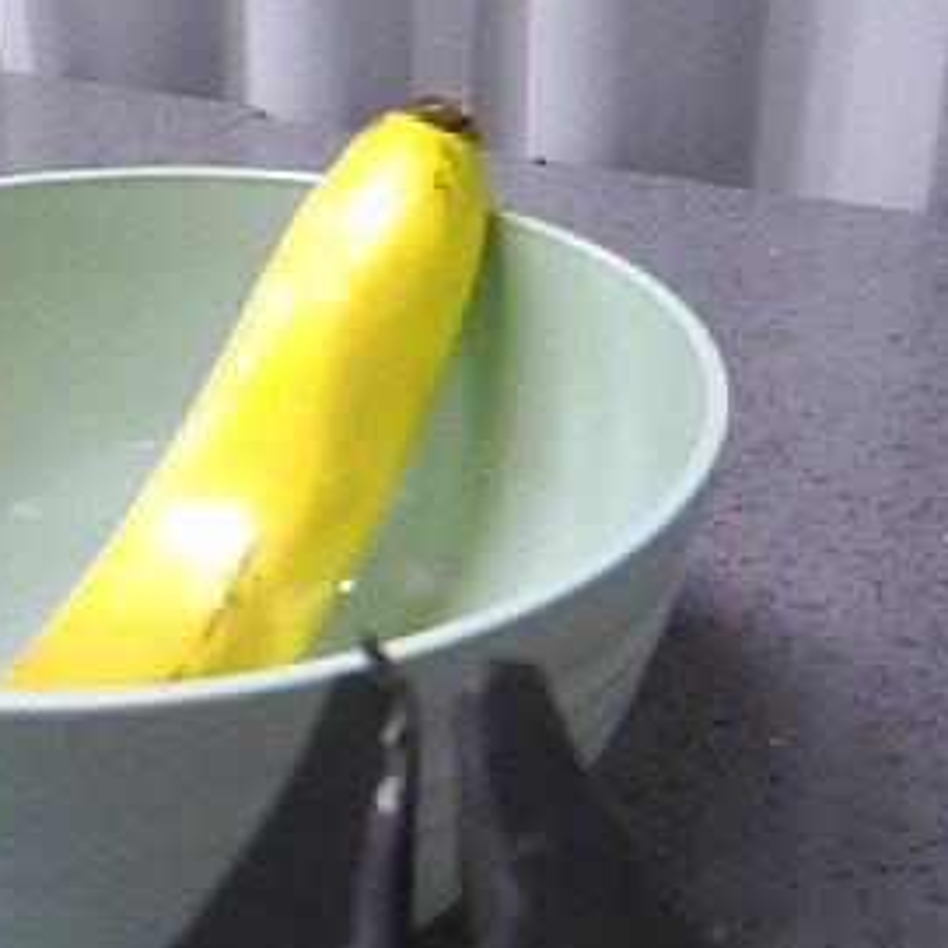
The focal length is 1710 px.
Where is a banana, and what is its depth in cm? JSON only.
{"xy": [239, 540], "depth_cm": 30.8}
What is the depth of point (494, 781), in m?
0.09
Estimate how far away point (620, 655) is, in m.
0.24
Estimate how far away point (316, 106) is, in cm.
75.8
